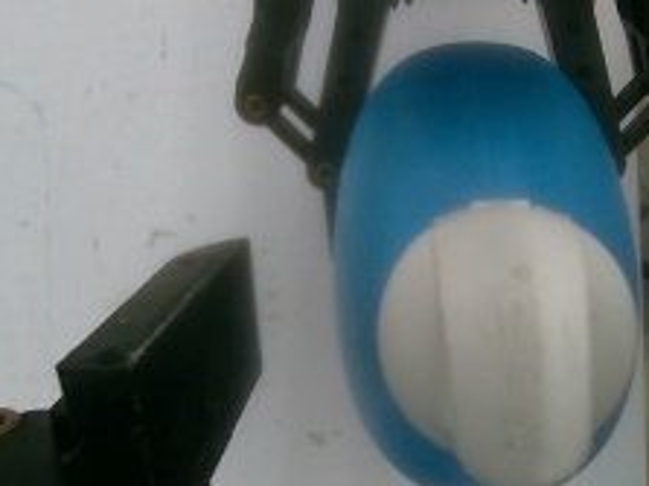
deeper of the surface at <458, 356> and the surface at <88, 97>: The surface at <88, 97>.
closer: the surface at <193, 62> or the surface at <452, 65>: The surface at <452, 65>.
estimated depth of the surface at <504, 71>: 10.8 cm.
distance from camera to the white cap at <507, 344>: 7.6 cm.
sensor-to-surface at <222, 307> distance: 9.4 cm.
